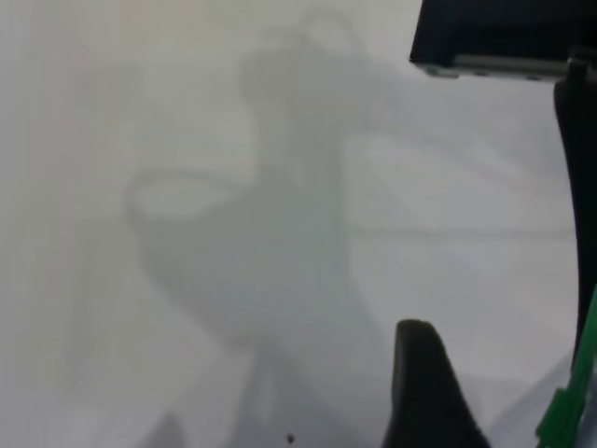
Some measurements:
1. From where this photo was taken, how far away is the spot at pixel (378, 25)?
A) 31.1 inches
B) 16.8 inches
B
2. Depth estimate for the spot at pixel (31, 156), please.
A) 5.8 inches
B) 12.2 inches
B
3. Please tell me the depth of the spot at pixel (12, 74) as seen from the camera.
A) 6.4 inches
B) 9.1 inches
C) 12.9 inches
C
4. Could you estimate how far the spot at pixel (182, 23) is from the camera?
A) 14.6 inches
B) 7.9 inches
A
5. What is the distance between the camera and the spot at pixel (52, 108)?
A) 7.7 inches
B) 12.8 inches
B
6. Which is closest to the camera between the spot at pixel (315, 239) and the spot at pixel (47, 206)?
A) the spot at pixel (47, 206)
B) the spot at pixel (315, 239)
A
